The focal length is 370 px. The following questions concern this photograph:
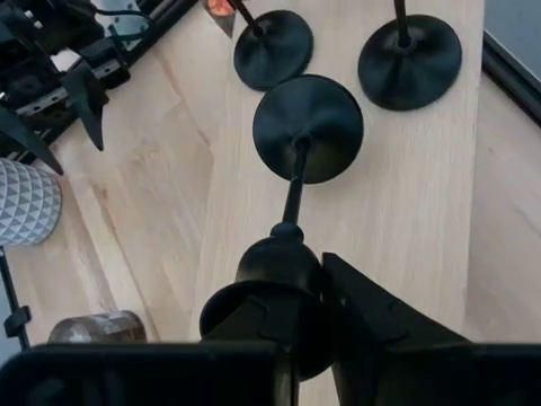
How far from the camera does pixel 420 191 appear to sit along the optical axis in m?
0.25

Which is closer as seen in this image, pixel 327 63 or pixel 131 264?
pixel 327 63

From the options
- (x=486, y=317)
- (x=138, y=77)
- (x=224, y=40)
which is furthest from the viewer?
(x=138, y=77)

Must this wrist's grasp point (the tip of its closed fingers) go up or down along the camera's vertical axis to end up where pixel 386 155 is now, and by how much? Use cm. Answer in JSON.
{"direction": "up", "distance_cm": 5.3}

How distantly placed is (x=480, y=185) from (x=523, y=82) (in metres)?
0.10

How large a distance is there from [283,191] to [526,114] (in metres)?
0.25

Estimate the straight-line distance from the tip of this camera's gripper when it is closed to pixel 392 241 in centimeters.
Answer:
15.7

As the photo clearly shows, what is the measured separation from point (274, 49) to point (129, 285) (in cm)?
38.4

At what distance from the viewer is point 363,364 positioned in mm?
66

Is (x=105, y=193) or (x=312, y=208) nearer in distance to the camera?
(x=312, y=208)

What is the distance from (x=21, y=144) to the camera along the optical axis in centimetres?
37.1

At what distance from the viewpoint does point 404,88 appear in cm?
24.4

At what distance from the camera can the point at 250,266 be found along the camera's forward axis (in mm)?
90

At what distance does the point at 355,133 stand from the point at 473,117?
12.7cm

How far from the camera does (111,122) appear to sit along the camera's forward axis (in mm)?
580

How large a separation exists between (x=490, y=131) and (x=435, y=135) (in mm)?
161

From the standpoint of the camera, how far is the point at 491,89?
14.29 inches

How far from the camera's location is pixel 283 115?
160mm

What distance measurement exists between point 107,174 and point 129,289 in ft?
0.59

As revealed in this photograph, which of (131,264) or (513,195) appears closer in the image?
(513,195)

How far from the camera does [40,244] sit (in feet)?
1.98

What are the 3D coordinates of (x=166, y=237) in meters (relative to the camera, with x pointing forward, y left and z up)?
(0.502, 0.143, -0.047)

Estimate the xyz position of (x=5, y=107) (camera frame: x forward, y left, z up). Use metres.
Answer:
(0.347, 0.253, 0.091)

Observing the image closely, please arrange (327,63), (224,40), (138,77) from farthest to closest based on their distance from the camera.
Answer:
(138,77)
(224,40)
(327,63)

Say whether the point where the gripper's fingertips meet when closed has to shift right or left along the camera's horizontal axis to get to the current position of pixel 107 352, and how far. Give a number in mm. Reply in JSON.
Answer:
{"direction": "left", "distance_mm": 27}

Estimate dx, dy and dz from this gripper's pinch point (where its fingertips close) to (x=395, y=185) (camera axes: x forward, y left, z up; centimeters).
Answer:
(14.4, -7.5, 3.1)

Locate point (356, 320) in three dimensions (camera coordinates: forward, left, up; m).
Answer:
(0.069, -0.016, -0.022)
